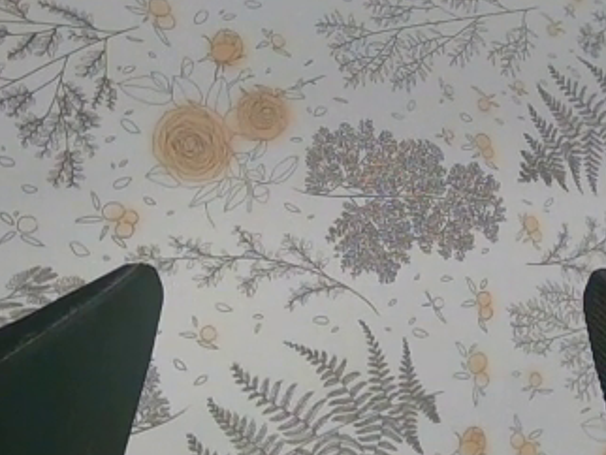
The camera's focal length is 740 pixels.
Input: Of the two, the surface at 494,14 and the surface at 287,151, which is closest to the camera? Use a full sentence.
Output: Of the surface at 287,151 and the surface at 494,14, the one nearer the lens is the surface at 287,151.
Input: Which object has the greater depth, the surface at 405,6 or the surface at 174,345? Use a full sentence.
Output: Looking at the surface at 405,6 and the surface at 174,345, the one further back is the surface at 405,6.
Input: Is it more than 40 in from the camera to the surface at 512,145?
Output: no
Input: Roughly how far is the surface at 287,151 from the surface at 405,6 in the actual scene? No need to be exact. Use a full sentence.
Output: A string stretched from the surface at 287,151 to the surface at 405,6 would measure 5 in.
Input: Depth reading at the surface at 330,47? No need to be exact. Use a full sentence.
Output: By my estimate, the surface at 330,47 is 16 in from the camera.
